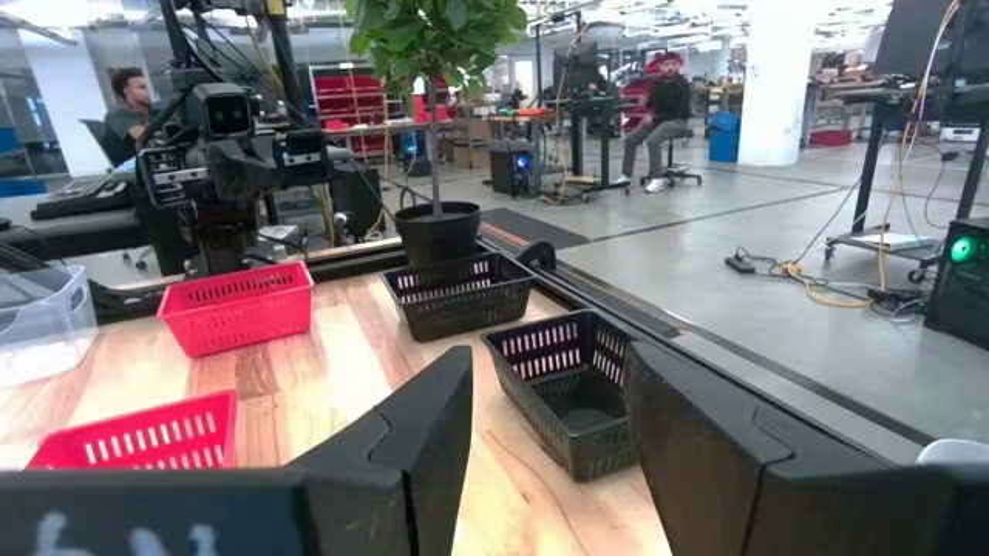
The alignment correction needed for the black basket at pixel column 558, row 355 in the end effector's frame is 4.4cm to the right and 16.5cm down.
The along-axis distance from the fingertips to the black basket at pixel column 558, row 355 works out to 30.7cm.
